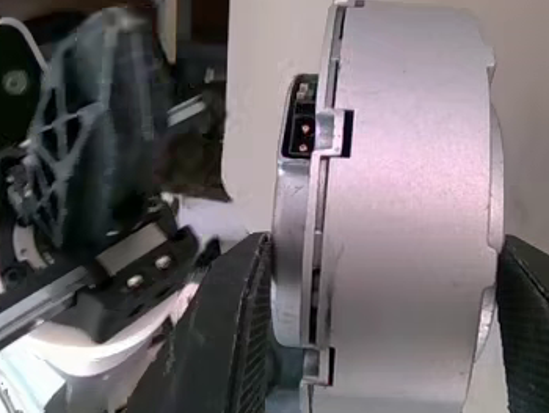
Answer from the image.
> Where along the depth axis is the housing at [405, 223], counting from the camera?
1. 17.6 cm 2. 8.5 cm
2.
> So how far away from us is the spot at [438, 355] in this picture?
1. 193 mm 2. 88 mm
2.
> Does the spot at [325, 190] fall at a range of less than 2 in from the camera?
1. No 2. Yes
1.
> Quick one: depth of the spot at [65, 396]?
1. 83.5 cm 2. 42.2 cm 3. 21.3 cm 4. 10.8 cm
3.
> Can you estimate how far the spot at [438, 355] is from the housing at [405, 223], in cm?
1.9 cm
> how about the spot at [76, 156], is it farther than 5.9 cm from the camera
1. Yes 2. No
1.
